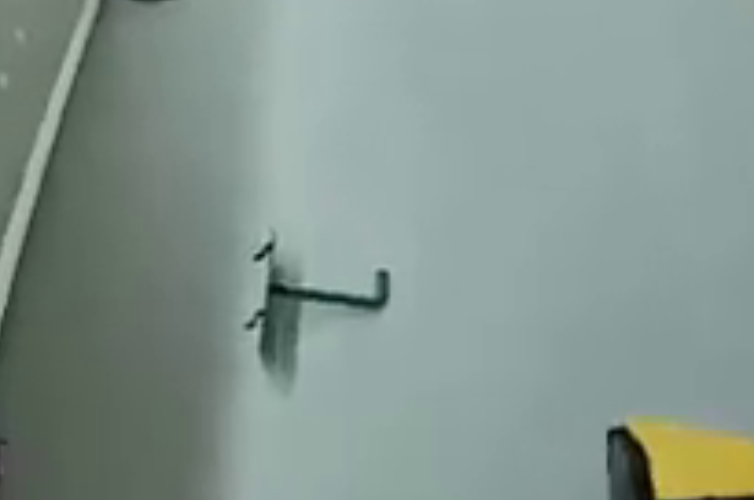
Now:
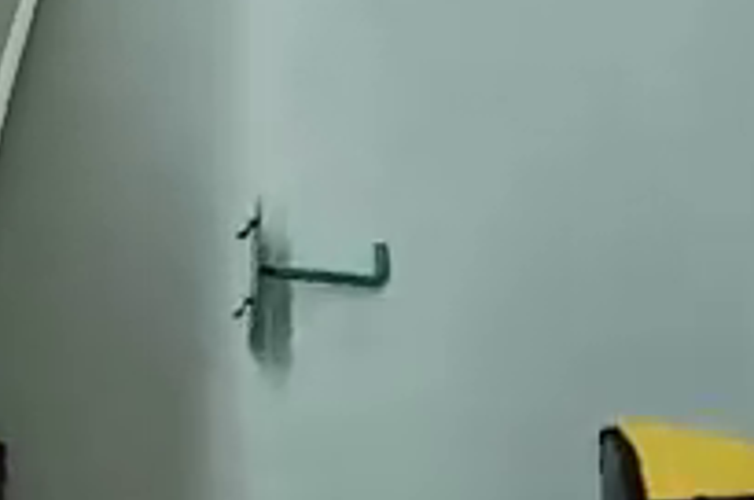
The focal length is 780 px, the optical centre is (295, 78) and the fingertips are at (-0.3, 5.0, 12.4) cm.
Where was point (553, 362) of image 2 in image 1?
[542, 378]
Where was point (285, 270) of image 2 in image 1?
[296, 290]
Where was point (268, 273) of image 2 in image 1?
[280, 291]
